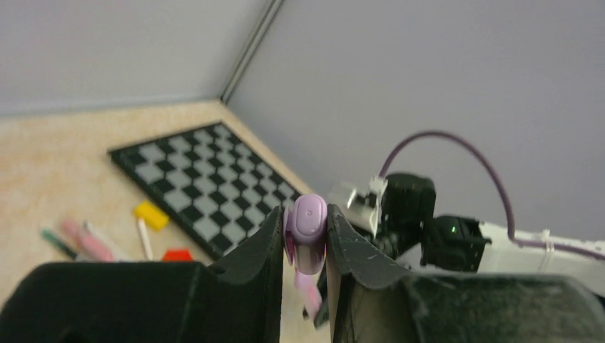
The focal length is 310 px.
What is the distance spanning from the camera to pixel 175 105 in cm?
75.8

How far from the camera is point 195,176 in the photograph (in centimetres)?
59.6

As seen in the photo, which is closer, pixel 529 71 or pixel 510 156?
pixel 529 71

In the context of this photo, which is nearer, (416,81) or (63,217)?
(63,217)

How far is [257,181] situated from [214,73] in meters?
0.35

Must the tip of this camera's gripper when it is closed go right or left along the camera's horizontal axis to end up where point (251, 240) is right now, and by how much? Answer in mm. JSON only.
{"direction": "left", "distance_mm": 18}

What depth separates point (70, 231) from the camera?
41.4 centimetres

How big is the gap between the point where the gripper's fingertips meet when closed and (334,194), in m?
0.25

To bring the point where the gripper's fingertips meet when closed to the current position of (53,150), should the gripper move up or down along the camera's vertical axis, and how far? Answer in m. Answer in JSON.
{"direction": "up", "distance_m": 0.053}

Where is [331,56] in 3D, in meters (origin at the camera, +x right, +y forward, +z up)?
(0.062, 0.799, 0.299)

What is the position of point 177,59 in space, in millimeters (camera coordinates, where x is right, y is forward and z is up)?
(-298, 700, 255)

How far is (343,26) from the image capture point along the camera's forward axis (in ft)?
2.52

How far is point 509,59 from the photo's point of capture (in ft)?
2.12

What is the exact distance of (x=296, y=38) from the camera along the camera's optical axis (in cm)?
82.6

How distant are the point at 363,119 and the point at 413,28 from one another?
23.9 cm

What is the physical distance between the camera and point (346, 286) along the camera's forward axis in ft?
0.25

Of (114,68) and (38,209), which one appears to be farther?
(114,68)

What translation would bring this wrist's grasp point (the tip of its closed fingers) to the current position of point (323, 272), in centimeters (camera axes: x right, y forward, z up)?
(2.1, 25.2, -11.2)

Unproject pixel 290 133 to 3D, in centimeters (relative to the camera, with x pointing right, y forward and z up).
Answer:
(-4.9, 90.6, 11.2)

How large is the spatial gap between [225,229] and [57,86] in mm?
381

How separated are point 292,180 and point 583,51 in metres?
0.68

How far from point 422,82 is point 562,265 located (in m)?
0.47

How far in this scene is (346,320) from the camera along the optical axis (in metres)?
0.08

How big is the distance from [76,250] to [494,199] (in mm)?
817

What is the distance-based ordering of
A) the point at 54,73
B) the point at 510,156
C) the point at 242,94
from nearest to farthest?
1. the point at 54,73
2. the point at 510,156
3. the point at 242,94

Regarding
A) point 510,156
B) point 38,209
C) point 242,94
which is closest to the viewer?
point 38,209

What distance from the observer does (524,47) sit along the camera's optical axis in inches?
24.83
